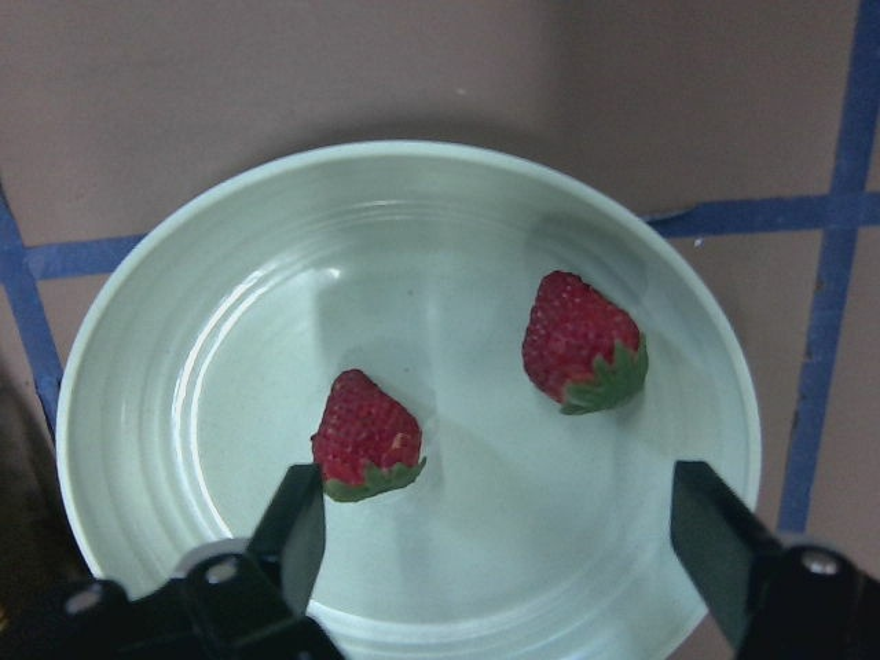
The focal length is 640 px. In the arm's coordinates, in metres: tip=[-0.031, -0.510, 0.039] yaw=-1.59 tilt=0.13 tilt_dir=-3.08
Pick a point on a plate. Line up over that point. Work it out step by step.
Plate: pixel (392, 260)
Going straight down, the gripper lands at: (490, 413)
Error right in the image: about -0.028 m
Error up in the image: about 0.048 m
Image right, in the arm's axes = (cos(yaw), sin(yaw)) = (cos(-1.59), sin(-1.59)) = (-0.019, -1.000)
Image up, in the arm's axes = (-sin(yaw), cos(yaw)) = (1.000, -0.019)
Move = error right * image right + error up * image up = -0.028 * (-0.019, -1.000) + 0.048 * (1.000, -0.019) = (0.049, 0.027) m
Target = tip + move = (-0.031, -0.510) + (0.049, 0.027) = (0.018, -0.483) m
Distance to move = sqrt(0.049^2 + 0.027^2) = 0.056 m
Lined up to begin with (within 0.02 m)? 0.056 >= 0.02, so no
